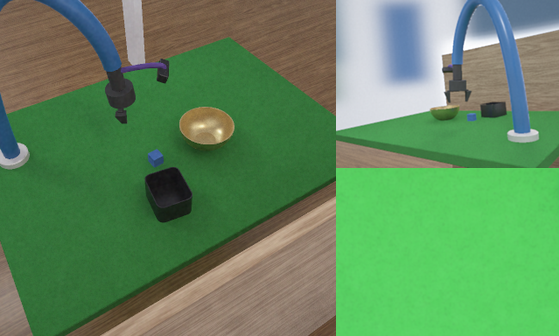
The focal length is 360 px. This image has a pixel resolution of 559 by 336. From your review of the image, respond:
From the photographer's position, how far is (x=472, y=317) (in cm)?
26.5

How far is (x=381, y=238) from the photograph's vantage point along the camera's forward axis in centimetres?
25.4

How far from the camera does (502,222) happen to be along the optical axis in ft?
0.800

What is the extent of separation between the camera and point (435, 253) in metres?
0.254

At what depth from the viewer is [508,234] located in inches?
9.67

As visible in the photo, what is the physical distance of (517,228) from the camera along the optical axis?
0.801 feet

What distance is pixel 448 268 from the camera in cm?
25.6
